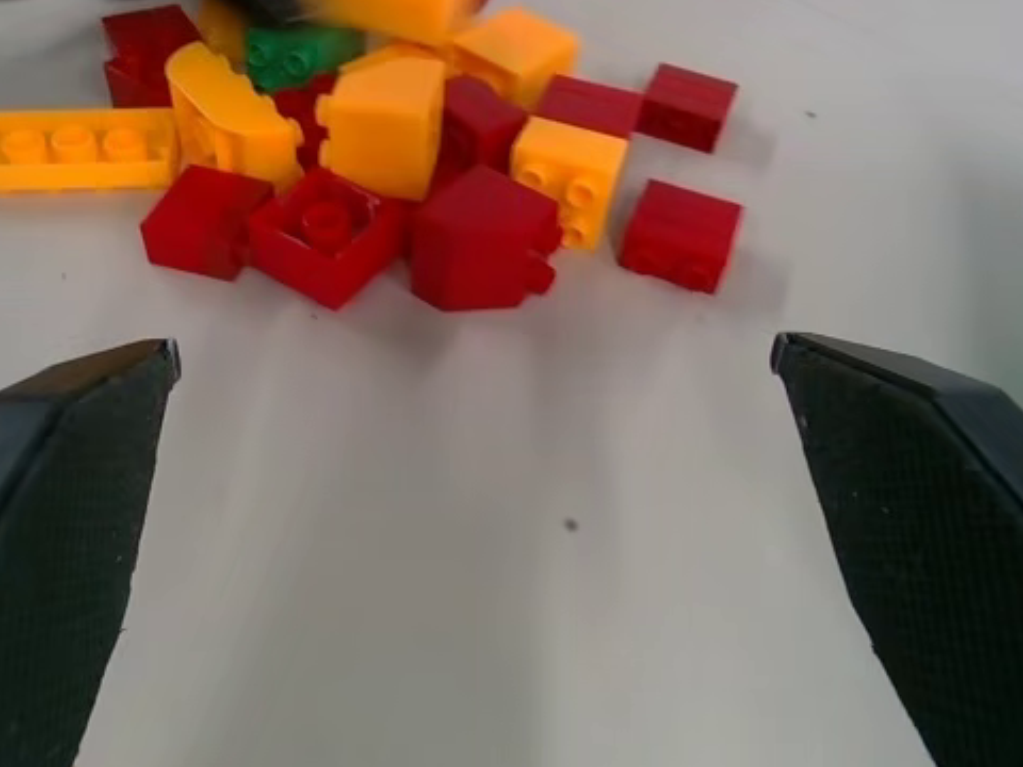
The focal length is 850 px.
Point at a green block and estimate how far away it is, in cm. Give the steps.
Position in the image: (290, 56)
Opposite edges: (248, 61), (357, 56)
Apparent size = √((357 - 248)² + (61 - 56)²) = 109 px
Actual size ≈ 3.7 cm
Distance from the camera = focal length × actual size / apparent size = 850 × 3.7 / 109 = 28.9 cm
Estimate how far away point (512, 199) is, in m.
0.234
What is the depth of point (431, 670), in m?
0.172
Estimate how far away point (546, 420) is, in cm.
21.9
